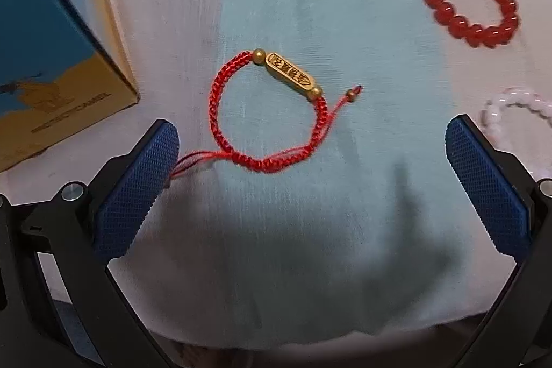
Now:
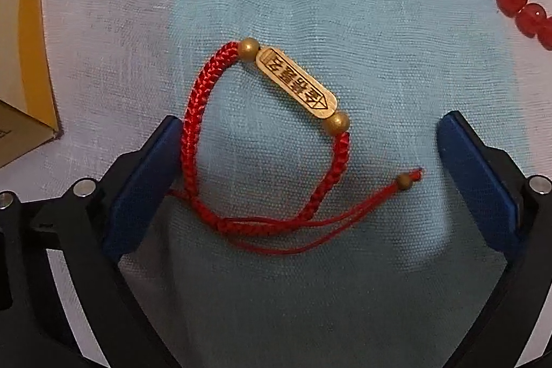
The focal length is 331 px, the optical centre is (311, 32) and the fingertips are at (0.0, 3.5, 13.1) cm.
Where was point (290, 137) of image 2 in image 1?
[289, 101]
